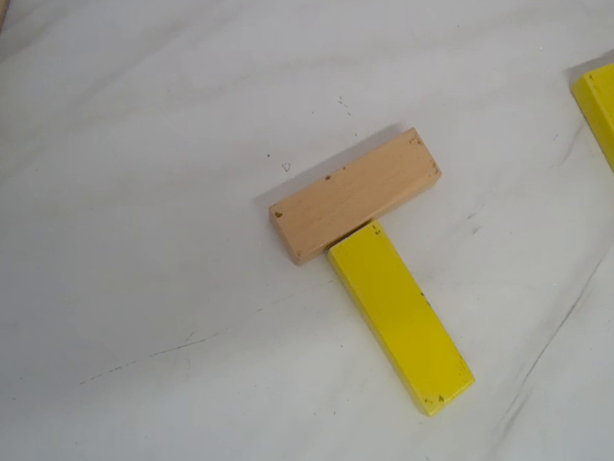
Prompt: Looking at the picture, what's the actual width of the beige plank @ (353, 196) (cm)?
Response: I'd say 3.0 cm.

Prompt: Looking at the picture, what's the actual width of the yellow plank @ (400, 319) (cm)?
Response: 3.0 cm

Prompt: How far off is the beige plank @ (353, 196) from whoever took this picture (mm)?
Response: About 236 mm from the camera.

